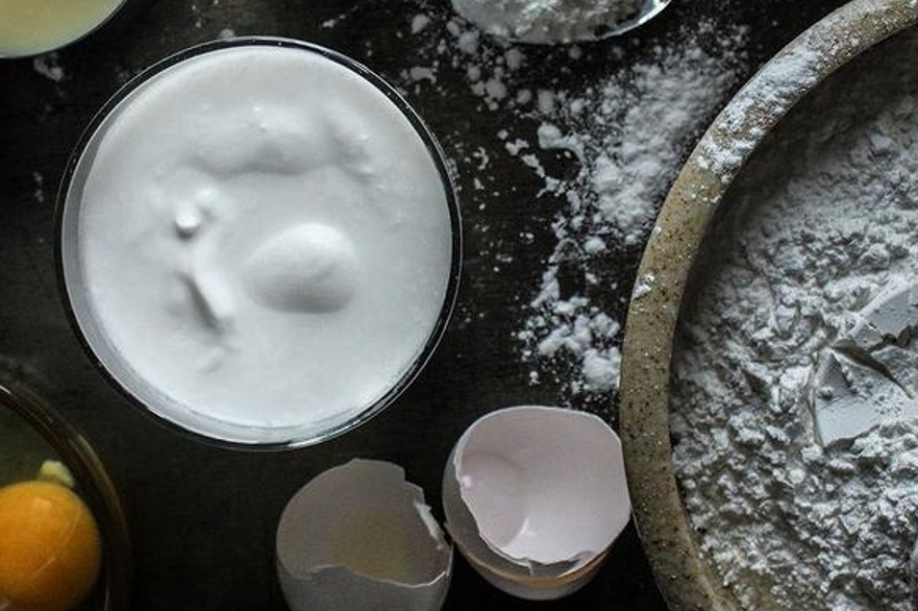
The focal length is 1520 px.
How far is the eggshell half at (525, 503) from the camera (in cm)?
38.9
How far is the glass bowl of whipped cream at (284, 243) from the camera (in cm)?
36.2
